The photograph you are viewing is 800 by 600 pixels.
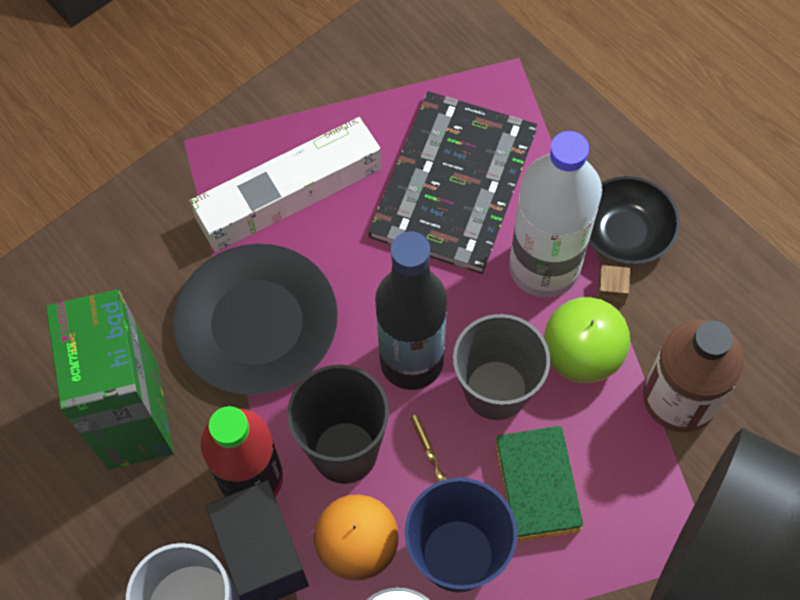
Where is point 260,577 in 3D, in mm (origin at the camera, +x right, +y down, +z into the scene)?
(-114, 226, 1008)

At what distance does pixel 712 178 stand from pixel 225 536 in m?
1.48

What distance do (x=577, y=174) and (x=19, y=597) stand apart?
0.60m

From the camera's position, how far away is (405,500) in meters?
1.10

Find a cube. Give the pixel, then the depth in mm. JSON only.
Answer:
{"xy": [613, 284], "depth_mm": 1159}

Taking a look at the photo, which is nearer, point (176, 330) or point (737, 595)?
point (737, 595)

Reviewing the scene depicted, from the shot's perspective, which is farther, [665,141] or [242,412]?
[665,141]

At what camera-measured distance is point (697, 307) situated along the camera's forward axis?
46.37 inches

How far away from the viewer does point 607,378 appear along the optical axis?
114.9cm

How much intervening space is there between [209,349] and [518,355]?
287mm

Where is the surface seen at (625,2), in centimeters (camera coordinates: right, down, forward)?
(43.9, -57.9, 241.3)

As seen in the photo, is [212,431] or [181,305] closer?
[212,431]

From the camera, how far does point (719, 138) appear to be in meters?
2.28

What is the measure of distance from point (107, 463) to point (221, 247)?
238 mm

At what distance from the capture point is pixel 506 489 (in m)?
1.08

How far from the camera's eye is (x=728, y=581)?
1.589ft

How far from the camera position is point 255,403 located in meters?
1.14

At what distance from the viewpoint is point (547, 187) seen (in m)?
1.03
